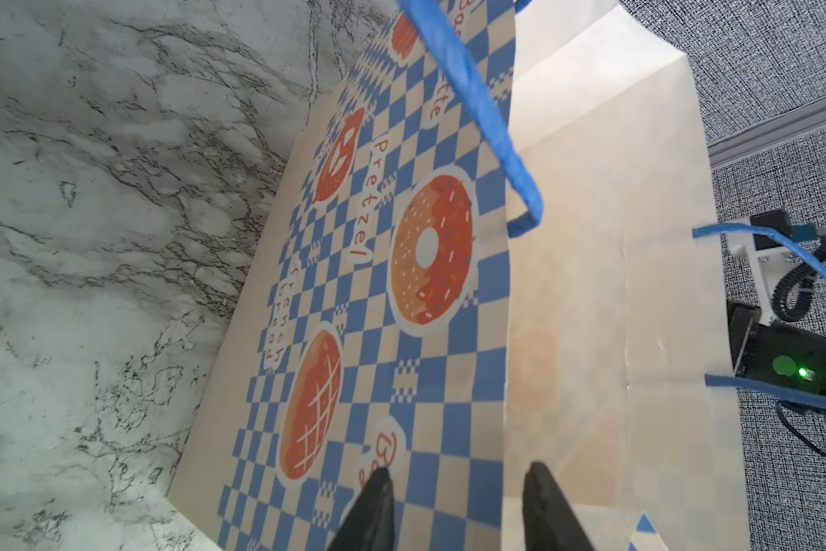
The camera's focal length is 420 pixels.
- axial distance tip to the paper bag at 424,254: 0.052 m
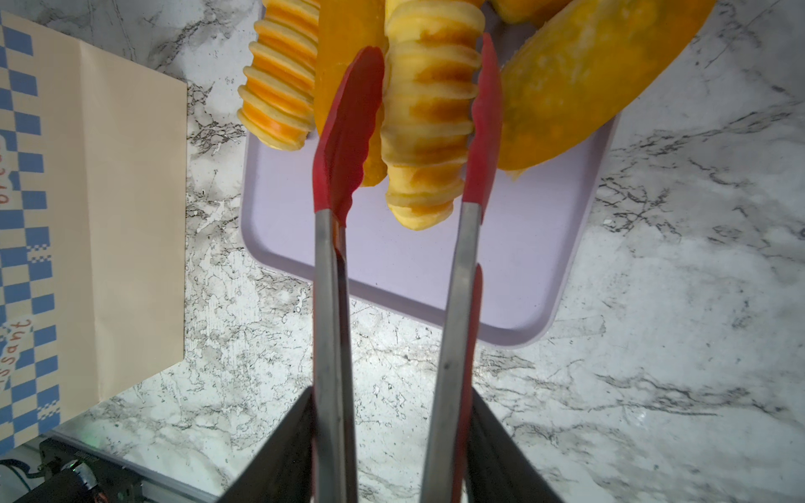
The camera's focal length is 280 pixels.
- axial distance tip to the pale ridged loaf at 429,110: 0.098 m
